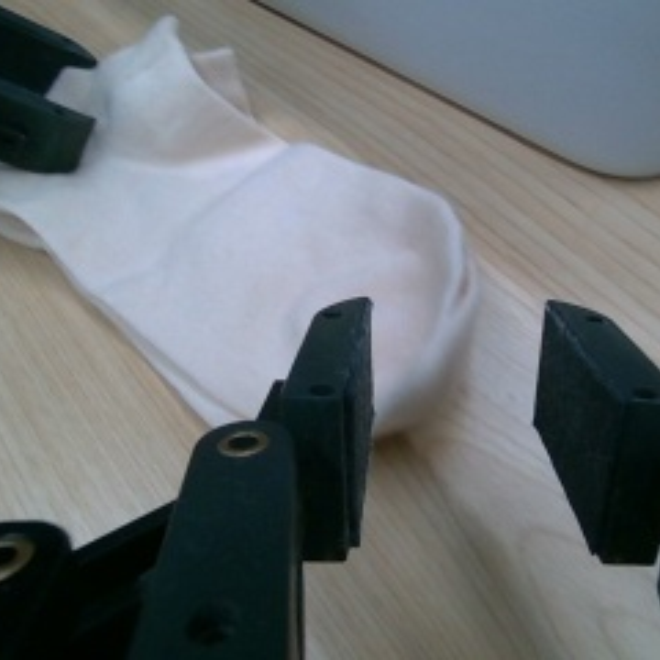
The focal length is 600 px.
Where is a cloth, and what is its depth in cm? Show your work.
Location: (213, 226)
Opposite edges: (138, 346), (314, 146)
Size in the image = sqrt((314 - 138)^2 + (346 - 146)^2) = 266 px
Real size ≈ 7.9 cm
Depth = focal length * real size / size in the image = 600 * 7.9 / 266 = 17.8 cm
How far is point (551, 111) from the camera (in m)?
0.181
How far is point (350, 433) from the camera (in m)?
0.073
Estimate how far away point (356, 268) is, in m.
0.162
